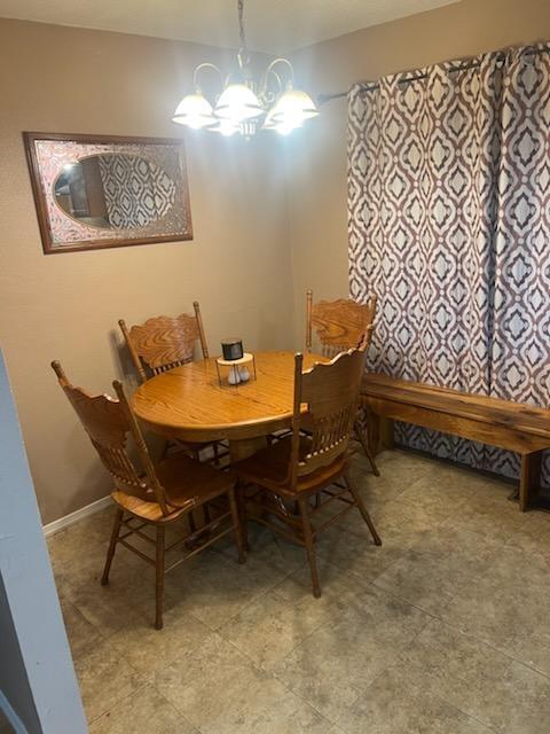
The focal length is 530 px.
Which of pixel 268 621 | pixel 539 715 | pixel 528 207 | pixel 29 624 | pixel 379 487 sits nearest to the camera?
pixel 29 624

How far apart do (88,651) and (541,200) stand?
2.73 meters

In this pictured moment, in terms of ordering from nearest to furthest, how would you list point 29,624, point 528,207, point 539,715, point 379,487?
point 29,624
point 539,715
point 528,207
point 379,487

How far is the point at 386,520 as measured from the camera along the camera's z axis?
105 inches

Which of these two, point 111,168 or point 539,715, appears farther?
point 111,168

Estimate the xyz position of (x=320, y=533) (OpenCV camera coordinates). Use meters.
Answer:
(0.22, 0.81, 2.59)

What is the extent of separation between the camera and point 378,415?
124 inches

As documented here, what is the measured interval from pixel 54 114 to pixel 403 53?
183 centimetres

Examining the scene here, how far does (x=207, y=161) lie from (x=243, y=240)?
1.75 ft

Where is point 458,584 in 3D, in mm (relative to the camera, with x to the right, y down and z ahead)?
(764, 902, 2203)

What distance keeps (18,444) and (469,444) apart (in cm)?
255

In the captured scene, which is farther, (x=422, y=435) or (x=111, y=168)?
(x=422, y=435)

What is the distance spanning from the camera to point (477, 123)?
2.58 meters

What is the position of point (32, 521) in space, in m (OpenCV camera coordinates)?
(-0.56, 0.36, 1.23)

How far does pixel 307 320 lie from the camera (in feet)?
10.8

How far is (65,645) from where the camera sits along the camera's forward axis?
1.38 m

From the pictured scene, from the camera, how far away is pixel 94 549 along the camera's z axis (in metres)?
2.63

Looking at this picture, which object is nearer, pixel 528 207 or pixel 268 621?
pixel 268 621

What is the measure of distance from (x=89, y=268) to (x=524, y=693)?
256 centimetres

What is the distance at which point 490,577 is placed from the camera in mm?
2229

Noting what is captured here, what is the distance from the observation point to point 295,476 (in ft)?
6.98

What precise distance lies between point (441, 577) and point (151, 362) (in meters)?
1.81

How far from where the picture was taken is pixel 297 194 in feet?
11.9
